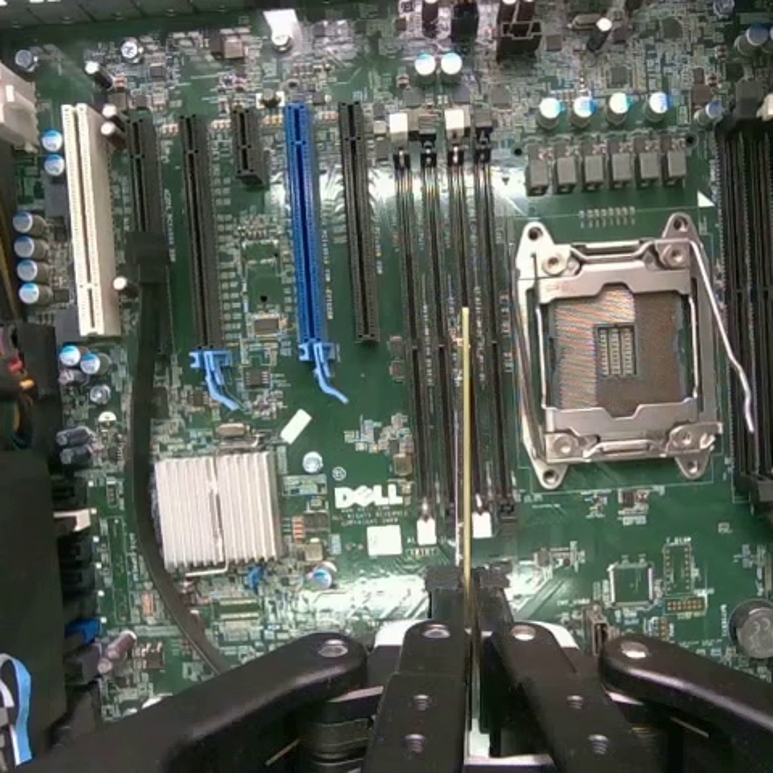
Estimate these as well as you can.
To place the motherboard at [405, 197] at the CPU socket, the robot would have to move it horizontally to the right in the image.
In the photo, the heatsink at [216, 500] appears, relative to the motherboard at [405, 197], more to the left.
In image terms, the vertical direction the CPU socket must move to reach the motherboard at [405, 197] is up.
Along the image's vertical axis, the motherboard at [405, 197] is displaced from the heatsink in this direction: up.
